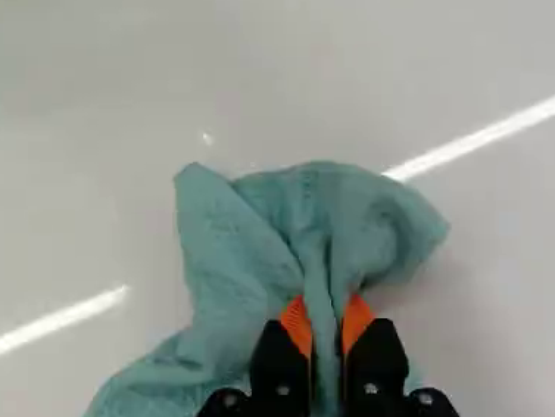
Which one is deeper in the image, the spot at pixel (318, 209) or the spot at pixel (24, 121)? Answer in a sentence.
The spot at pixel (24, 121) sits farther back.
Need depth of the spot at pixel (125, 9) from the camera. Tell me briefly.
Somewhere near 34 cm.
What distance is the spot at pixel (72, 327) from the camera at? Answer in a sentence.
That's 23 cm.
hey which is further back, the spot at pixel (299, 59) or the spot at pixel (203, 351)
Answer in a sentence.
It's the spot at pixel (299, 59).
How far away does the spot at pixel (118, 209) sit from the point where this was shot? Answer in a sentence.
The camera is 26 cm from the spot at pixel (118, 209).
